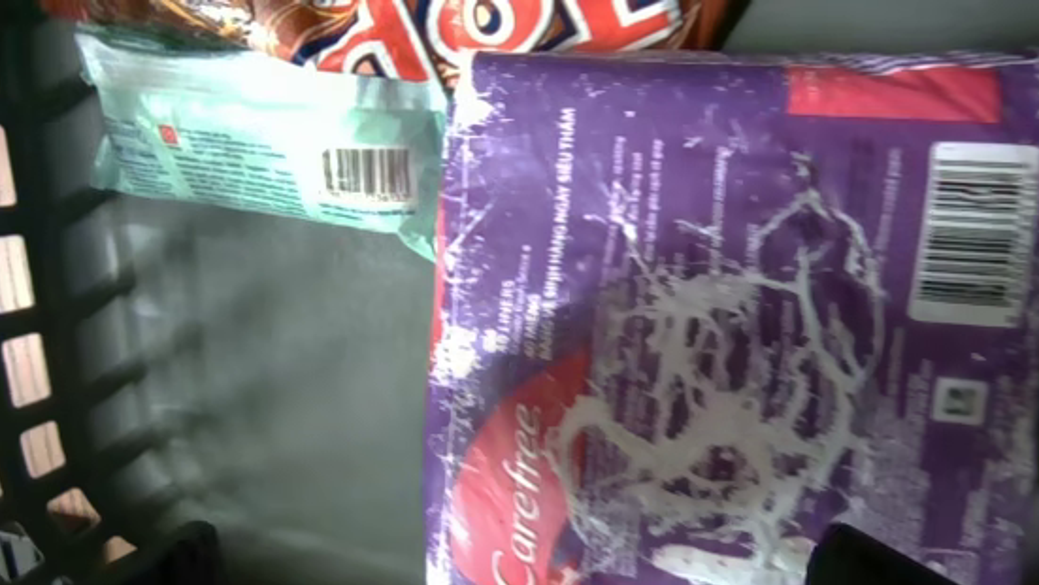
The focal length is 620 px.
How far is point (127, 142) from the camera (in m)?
0.176
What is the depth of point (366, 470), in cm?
22.4
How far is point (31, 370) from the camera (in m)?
0.216
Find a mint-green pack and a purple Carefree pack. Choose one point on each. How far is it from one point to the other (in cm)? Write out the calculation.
Mint-green pack: pixel (246, 131), depth ≈ 15.9 cm
Purple Carefree pack: pixel (736, 340), depth ≈ 12.5 cm
Offset in the image plane ≈ 12.8 cm
Depth offset = 15.9 - 12.5 = 3.4 cm
Total distance = √(offset in the image plane² + depth offset²) = √(12.8² + 3.4²) = 13.2 cm
